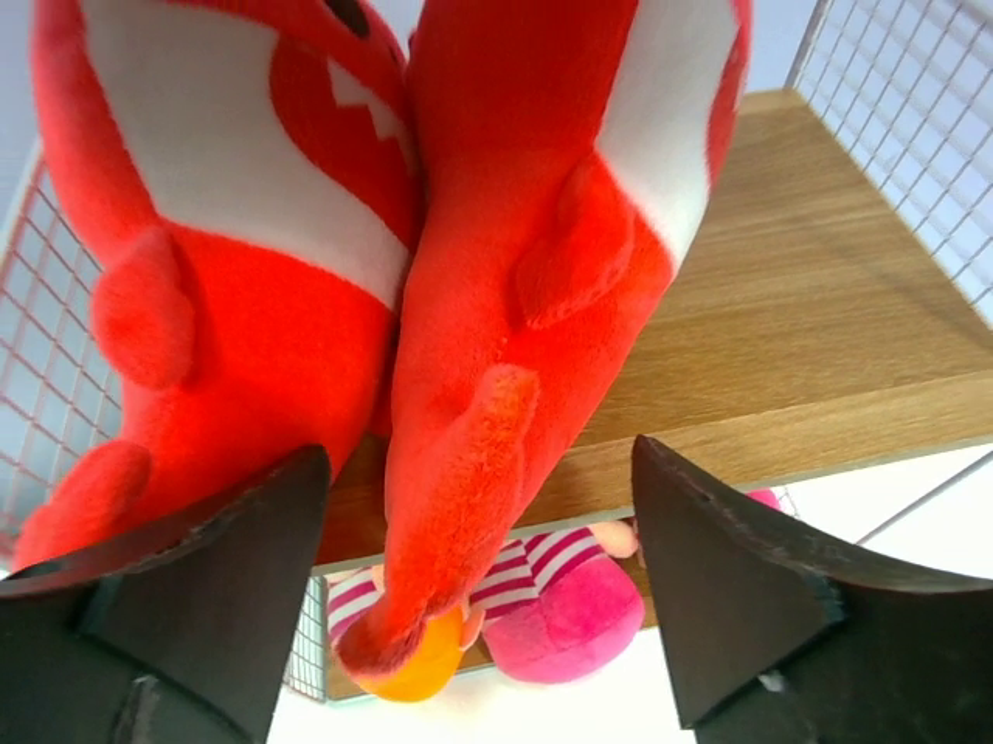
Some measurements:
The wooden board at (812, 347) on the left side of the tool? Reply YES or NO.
NO

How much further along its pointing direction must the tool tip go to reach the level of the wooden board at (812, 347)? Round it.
2 inches

